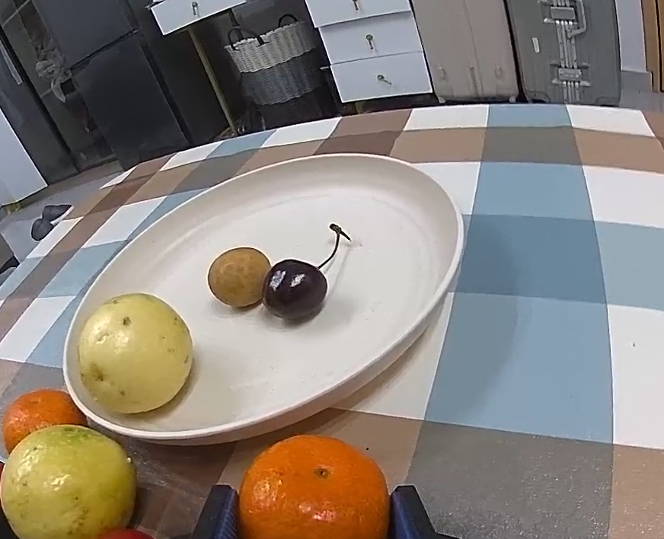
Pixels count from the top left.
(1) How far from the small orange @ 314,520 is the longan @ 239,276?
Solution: roughly 12.9 cm
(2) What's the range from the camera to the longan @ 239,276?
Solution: It's about 20.6 cm away.
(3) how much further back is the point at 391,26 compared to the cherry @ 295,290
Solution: 124.6 cm behind.
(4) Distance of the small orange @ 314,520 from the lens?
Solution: The depth is 9.5 cm.
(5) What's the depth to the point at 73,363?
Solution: 18.8 cm or so.
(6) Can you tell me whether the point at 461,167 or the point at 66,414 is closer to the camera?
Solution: It looks like the point at 66,414 is nearer.
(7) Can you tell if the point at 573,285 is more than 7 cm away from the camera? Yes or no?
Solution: Yes.
